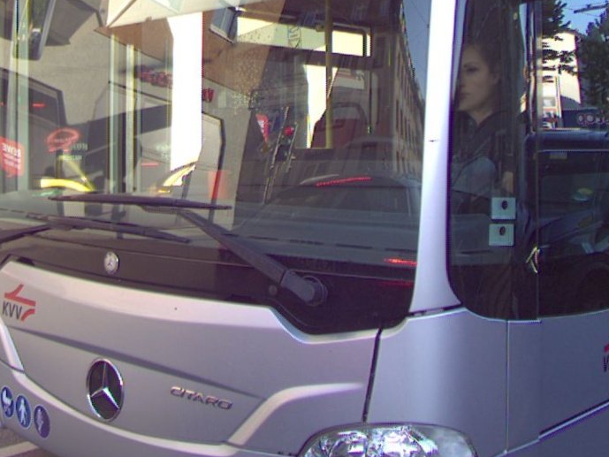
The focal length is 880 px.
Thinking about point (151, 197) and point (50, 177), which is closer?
point (151, 197)

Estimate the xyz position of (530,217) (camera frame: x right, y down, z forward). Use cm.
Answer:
(76, -5, 332)

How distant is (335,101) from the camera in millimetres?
4721

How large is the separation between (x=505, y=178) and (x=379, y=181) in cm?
34

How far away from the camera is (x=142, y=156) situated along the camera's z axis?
15.2 feet

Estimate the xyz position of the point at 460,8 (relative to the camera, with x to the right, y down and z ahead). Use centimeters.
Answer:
(39, -54, 232)

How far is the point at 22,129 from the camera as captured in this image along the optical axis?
4021 mm

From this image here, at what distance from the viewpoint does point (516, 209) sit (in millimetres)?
3368

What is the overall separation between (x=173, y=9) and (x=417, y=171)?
1253mm

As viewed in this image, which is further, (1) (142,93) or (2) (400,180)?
(1) (142,93)

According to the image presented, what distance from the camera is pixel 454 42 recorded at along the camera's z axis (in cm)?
230

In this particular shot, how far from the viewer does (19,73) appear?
3.95 m

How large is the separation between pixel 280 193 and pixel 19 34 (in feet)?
5.77

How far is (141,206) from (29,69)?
1424mm

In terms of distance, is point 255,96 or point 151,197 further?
point 255,96

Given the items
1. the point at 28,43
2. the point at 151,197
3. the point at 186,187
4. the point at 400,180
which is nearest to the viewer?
the point at 400,180

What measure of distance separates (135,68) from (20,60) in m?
0.86

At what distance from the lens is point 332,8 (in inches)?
233

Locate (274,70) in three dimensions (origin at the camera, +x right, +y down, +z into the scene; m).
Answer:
(-0.12, -0.65, 3.78)

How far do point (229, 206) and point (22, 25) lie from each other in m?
1.68

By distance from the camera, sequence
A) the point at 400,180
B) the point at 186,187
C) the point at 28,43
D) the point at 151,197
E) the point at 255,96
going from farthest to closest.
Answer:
the point at 28,43, the point at 255,96, the point at 186,187, the point at 151,197, the point at 400,180

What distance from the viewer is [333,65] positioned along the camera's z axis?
15.5 feet

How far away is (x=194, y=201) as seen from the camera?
9.70 feet
